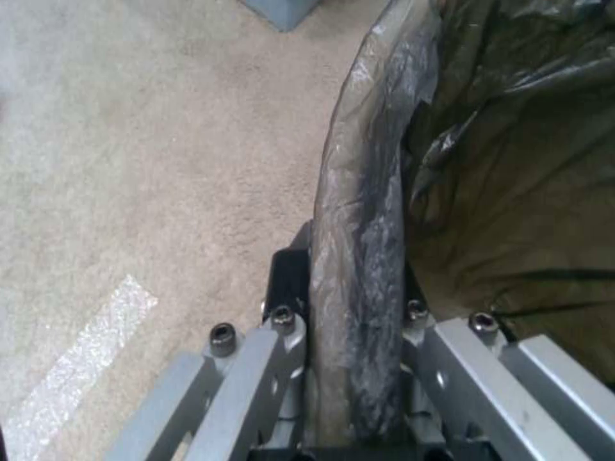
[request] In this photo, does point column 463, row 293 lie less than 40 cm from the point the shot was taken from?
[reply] yes
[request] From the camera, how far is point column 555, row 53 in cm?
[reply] 15.0 cm
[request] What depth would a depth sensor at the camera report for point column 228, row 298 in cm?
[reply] 34.4 cm
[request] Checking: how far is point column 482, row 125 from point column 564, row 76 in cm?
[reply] 3.9 cm
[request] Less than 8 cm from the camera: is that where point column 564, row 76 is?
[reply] no
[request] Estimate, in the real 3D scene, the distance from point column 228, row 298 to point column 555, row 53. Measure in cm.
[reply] 30.6 cm
